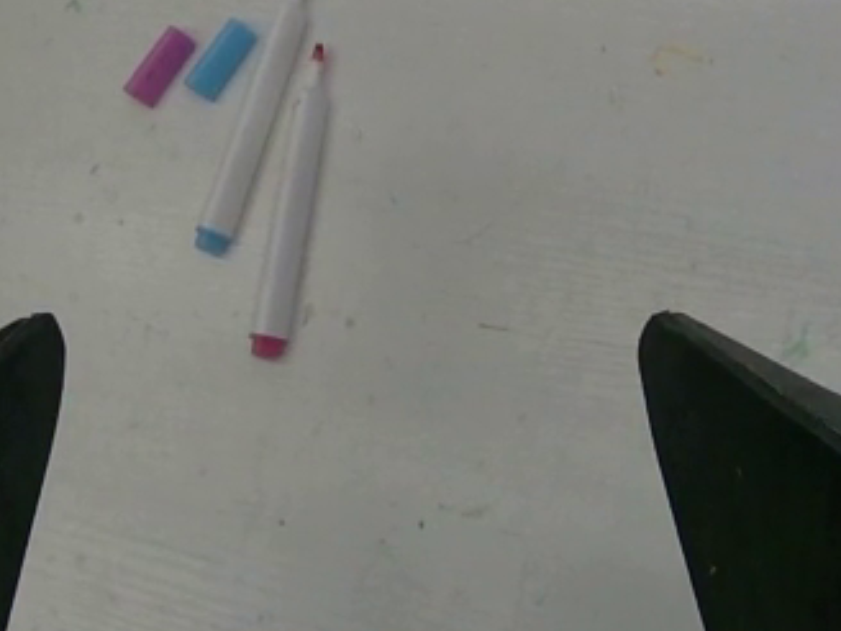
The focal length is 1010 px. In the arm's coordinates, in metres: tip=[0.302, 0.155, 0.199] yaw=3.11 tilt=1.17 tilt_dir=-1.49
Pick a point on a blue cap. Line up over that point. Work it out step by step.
Blue cap: pixel (216, 55)
Where the gripper would land: (495, 384)
Gap right in the picture ≈ -0.096 m
Gap up in the picture ≈ 0.118 m
Picture right, in the arm's axes = (cos(yaw), sin(yaw)) = (cos(3.11), sin(3.11)) = (-1.000, 0.032)
Picture up, in the arm's axes = (-sin(yaw), cos(yaw)) = (-0.032, -1.000)
Move = gap right × picture right + gap up × picture up = -0.096 × (-1.000, 0.032) + 0.118 × (-0.032, -1.000) = (0.092, -0.121) m
Target = tip + move = (0.302, 0.155) + (0.092, -0.121) = (0.394, 0.034) m
Distance to move = √(0.092² + (-0.121)²) = 0.152 m
Lined up already (within 0.02 m)? 0.152 ≥ 0.02, so no
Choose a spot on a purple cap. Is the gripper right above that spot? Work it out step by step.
Purple cap: pixel (155, 67)
Where the gripper would land: (495, 384)
Gap right in the picture ≈ -0.120 m
Gap up in the picture ≈ 0.115 m
Picture right, in the arm's axes = (cos(yaw), sin(yaw)) = (cos(3.11), sin(3.11)) = (-1.000, 0.032)
Picture up, in the arm's axes = (-sin(yaw), cos(yaw)) = (-0.032, -1.000)
Move = gap right × picture right + gap up × picture up = -0.120 × (-1.000, 0.032) + 0.115 × (-0.032, -1.000) = (0.116, -0.119) m
Target = tip + move = (0.302, 0.155) + (0.116, -0.119) = (0.418, 0.036) m
Distance to move = √(0.116² + (-0.119)²) = 0.166 m
Lined up (within 0.02 m)? 0.166 ≥ 0.02, so no
